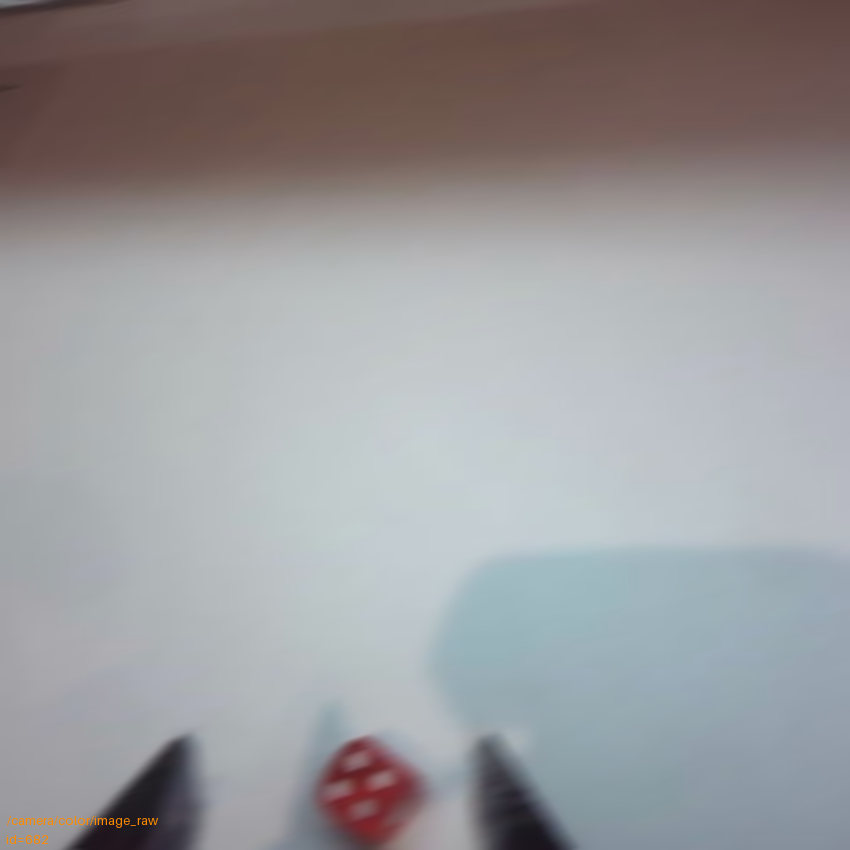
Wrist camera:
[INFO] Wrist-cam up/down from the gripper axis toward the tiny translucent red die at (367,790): Down
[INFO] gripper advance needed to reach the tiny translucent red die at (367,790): 0.6 in
